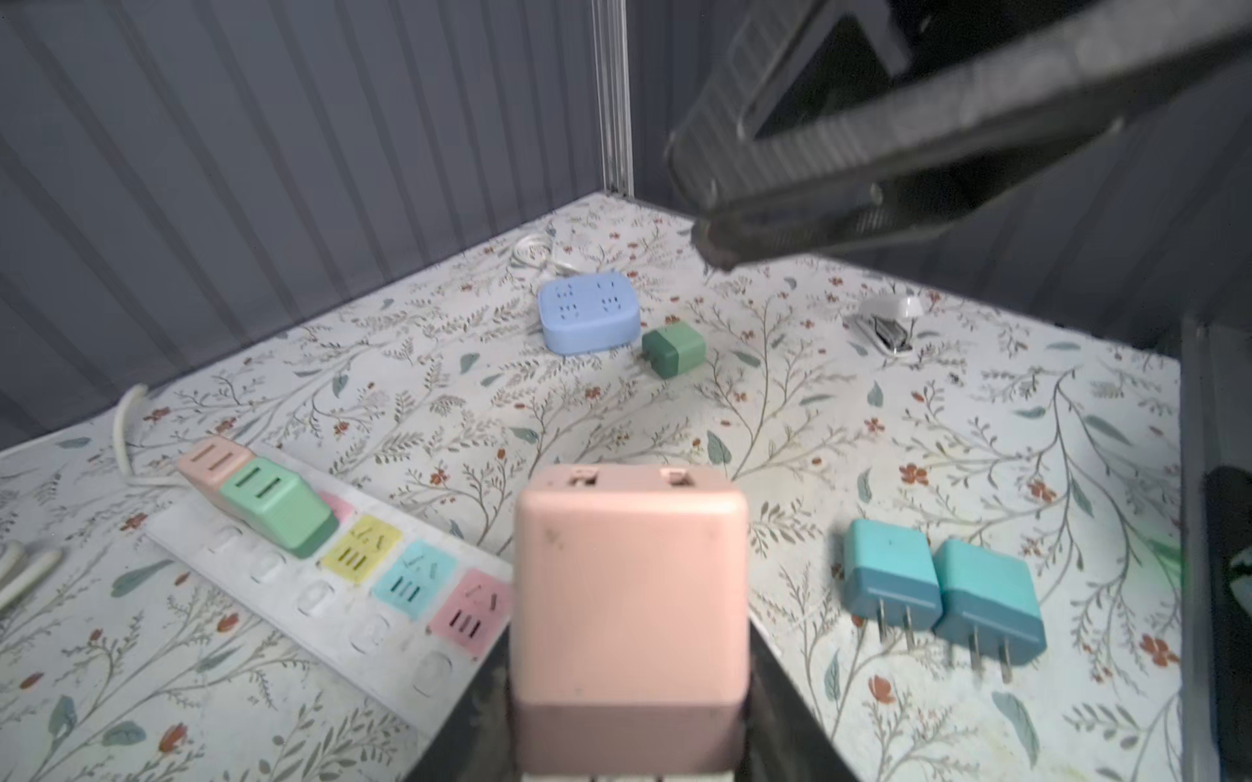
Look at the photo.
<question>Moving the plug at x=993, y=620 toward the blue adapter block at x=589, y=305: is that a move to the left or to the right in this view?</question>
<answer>left</answer>
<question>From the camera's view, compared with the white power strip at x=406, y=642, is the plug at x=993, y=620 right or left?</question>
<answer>right</answer>
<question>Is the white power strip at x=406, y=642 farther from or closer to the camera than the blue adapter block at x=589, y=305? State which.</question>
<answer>closer</answer>
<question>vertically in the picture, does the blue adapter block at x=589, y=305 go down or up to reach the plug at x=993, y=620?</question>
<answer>down</answer>
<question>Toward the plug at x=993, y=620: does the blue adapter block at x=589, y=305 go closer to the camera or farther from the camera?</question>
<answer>closer</answer>
